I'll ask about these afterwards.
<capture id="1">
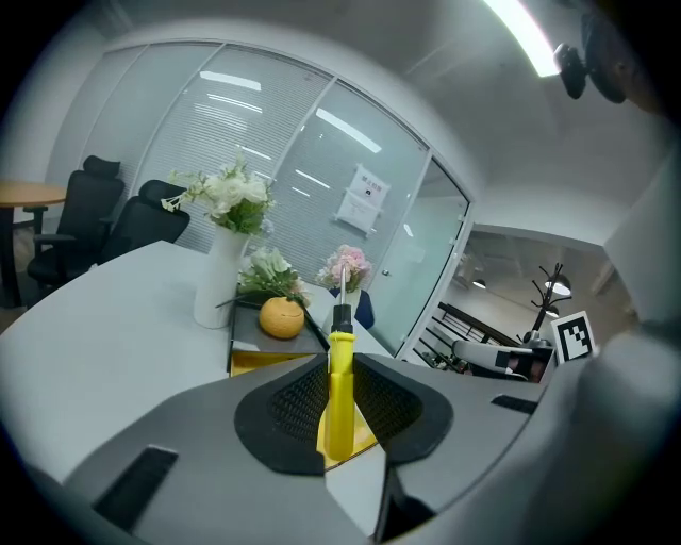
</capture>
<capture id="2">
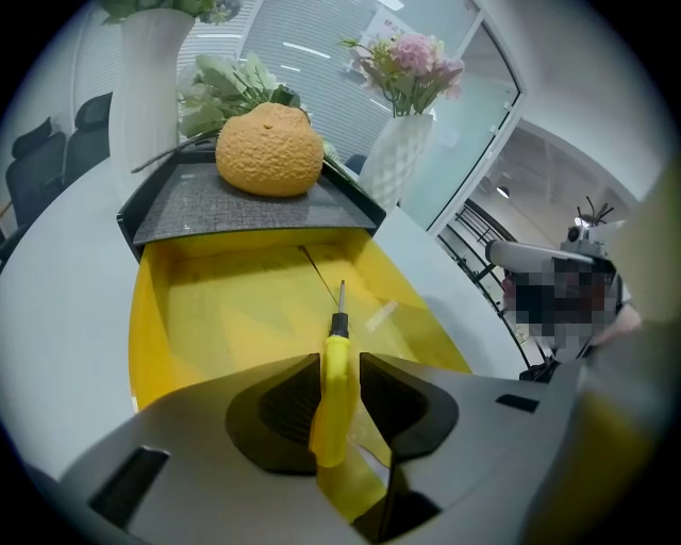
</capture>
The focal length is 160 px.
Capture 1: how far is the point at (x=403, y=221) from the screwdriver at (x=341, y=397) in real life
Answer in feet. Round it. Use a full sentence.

Measured in 3D, the distance from the screwdriver at (x=341, y=397) to the point at (x=403, y=221) is 5 feet.

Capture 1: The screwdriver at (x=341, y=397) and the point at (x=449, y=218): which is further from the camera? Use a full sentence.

Of the screwdriver at (x=341, y=397) and the point at (x=449, y=218), the one farther from the camera is the point at (x=449, y=218).

